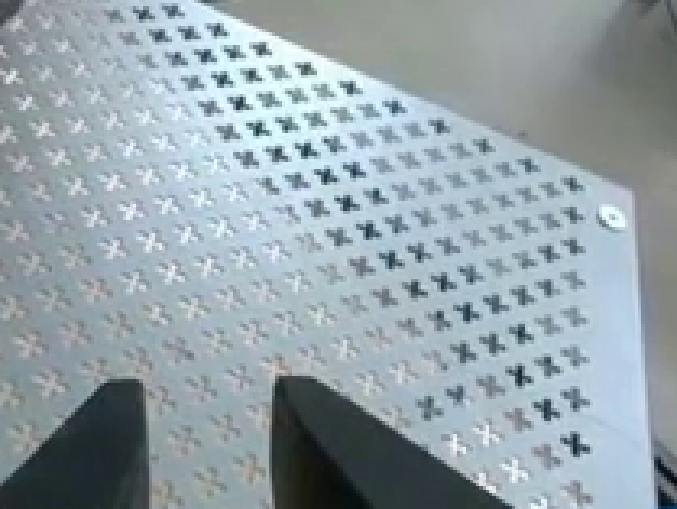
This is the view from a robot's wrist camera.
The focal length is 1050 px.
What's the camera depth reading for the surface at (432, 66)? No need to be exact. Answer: 255 centimeters.
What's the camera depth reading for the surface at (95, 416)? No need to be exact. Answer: 9 centimeters.
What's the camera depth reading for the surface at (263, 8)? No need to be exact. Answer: 244 centimeters.
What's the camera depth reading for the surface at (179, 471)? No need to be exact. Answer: 23 centimeters.
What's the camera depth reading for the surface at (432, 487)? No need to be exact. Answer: 8 centimeters.
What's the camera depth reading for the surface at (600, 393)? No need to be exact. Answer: 31 centimeters.
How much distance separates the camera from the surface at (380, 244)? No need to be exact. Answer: The surface at (380, 244) sits about 31 centimeters away.
